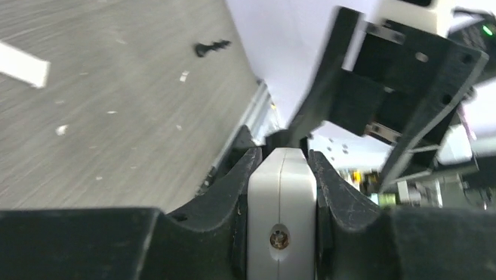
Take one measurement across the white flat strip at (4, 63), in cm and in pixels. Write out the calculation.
Physical size ≈ 2.7 cm
Edge pixels: (1, 74), (11, 46)
Apparent size = √((11 - 1)² + (74 - 46)²) = 30 px
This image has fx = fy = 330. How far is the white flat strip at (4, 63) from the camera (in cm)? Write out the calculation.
Depth = focal length × physical size / apparent size = 330 × 2.7 / 30 = 29.7 cm
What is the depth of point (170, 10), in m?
0.527
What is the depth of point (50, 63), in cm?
31.5
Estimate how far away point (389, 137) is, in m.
0.283
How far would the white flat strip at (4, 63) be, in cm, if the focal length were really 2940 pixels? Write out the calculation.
Depth = focal length × physical size / apparent size = 2940 × 2.7 / 30 = 264.6 cm
